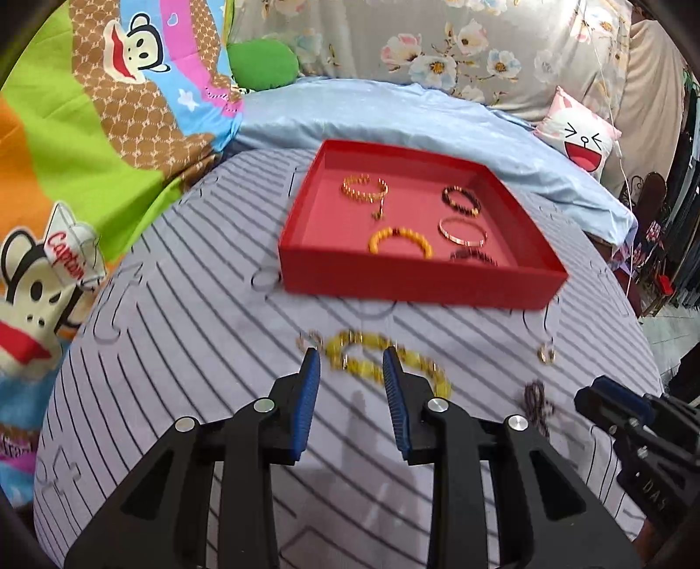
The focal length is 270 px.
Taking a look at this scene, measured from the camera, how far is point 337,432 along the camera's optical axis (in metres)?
0.143

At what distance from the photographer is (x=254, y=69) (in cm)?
74.0

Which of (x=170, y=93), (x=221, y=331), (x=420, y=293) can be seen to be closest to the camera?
(x=221, y=331)

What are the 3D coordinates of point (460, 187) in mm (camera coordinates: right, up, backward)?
(163, 143, -358)

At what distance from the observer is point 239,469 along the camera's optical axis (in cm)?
5.0

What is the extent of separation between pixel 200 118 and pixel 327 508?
0.614 metres

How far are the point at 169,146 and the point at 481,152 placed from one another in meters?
0.598

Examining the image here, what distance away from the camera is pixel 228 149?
0.463 meters

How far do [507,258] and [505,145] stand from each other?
19.42 inches

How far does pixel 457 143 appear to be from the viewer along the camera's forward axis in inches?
18.27

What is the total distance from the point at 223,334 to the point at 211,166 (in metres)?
0.383

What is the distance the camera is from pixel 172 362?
6.20 inches

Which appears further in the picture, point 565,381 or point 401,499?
point 565,381

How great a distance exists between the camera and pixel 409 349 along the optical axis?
0.185 m

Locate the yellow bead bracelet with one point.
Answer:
[369, 370]

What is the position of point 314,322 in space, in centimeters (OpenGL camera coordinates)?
(-2.6, -2.8, -19.4)

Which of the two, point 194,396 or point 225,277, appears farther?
point 225,277

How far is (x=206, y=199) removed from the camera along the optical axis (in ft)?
0.990
